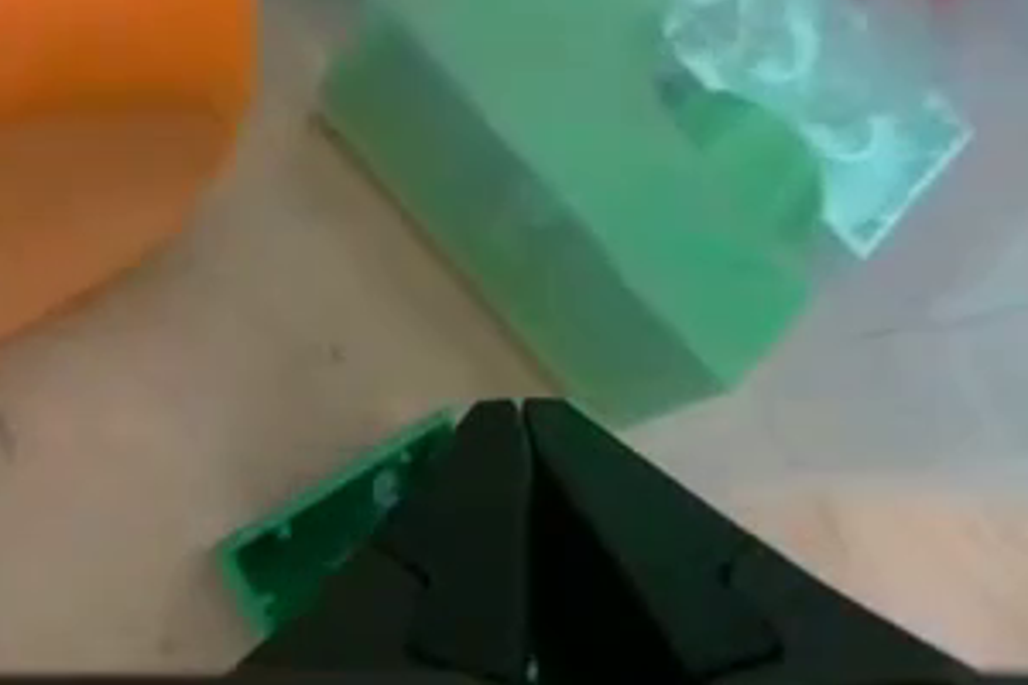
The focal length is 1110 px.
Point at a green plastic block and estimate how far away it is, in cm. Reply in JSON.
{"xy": [611, 190], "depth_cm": 13.6}
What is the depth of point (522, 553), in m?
0.072
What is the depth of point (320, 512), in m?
0.127
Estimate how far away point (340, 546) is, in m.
0.128
